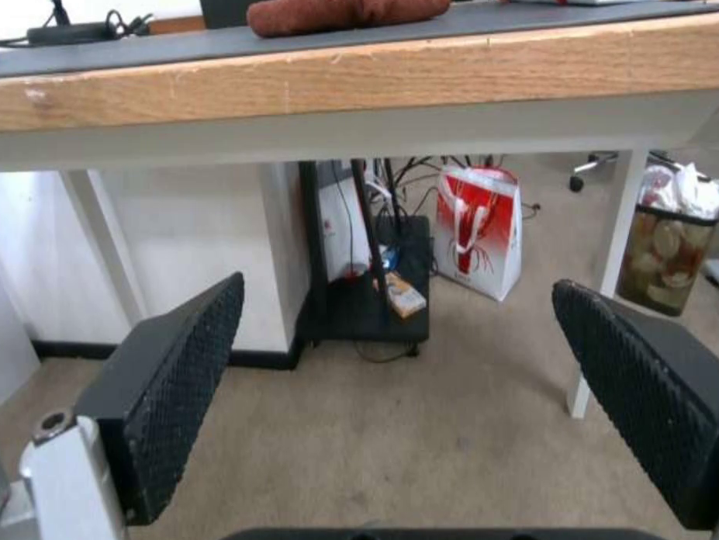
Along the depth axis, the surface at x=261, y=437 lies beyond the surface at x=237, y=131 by 806 mm.
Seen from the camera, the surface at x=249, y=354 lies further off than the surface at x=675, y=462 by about 1137 mm.
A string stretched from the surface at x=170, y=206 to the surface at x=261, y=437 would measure 539 mm.
